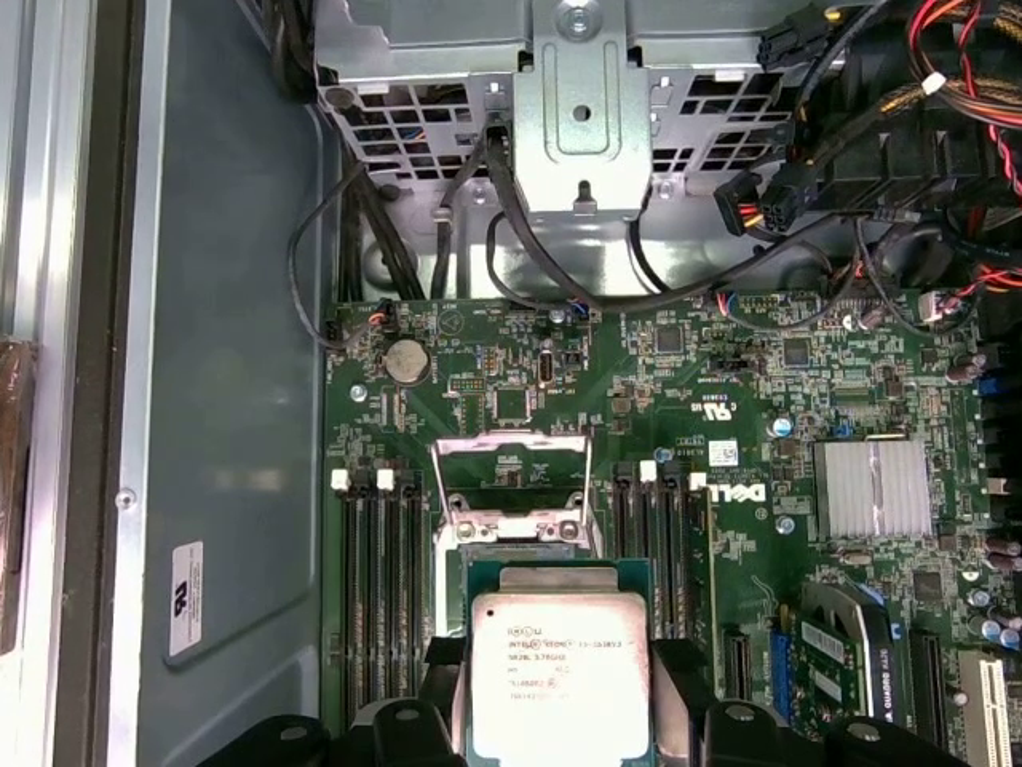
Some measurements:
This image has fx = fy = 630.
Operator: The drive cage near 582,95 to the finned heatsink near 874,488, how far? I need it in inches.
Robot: They're about 8.1 in apart.
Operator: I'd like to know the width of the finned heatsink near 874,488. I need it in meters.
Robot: roughly 0.047 m
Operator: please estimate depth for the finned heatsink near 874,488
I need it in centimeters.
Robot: 27.4 cm.
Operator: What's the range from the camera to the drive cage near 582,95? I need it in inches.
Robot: Looks like 8.8 in.
